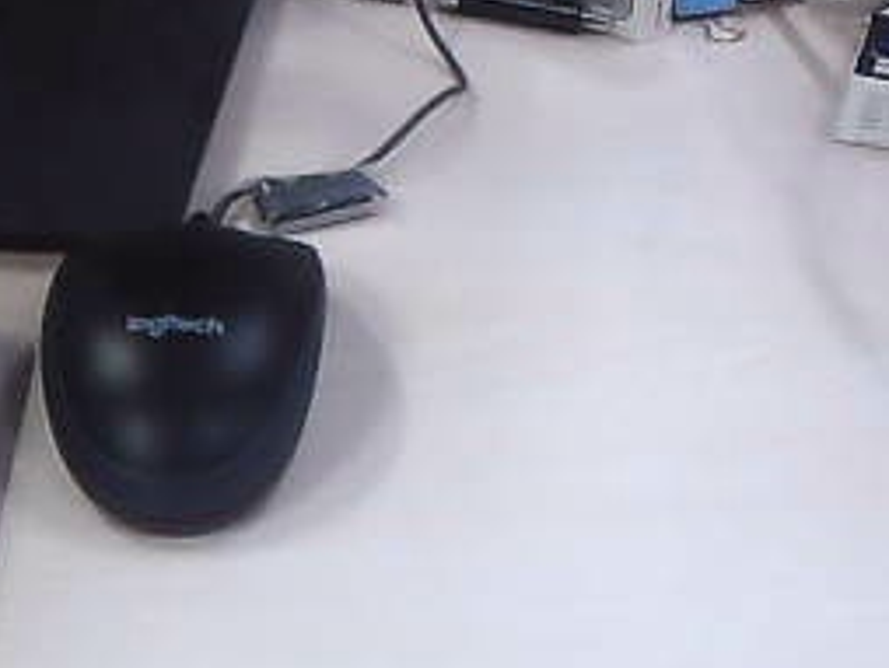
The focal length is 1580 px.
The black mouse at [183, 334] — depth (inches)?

13.0 inches

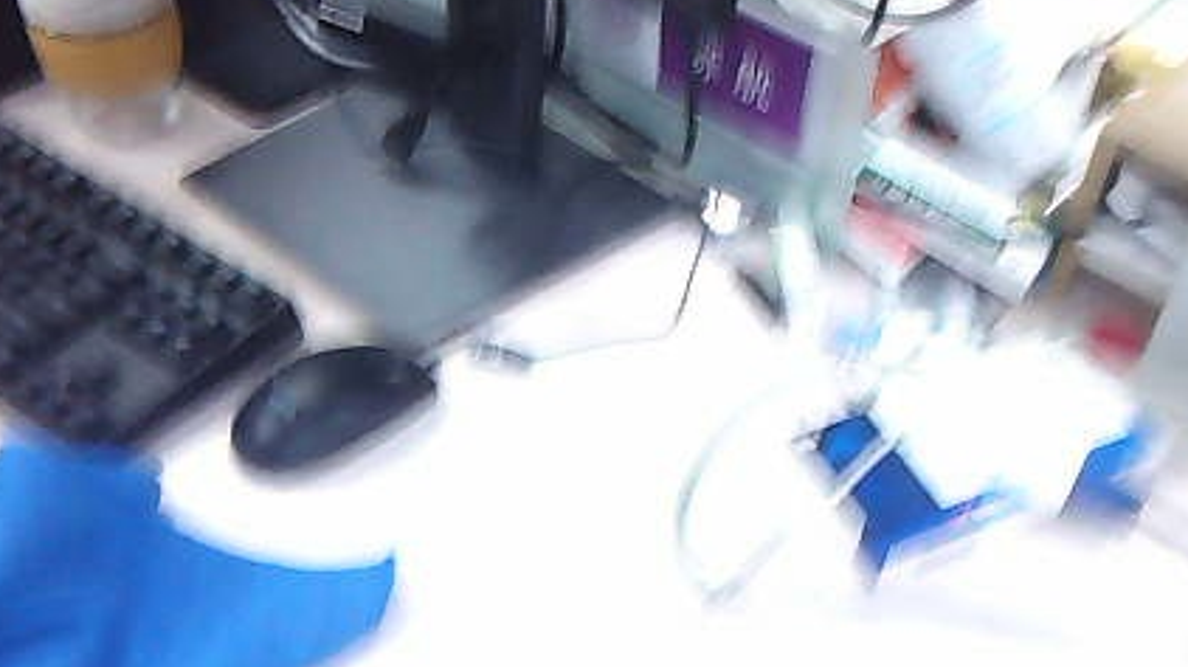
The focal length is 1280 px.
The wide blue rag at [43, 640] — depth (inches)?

20.9 inches

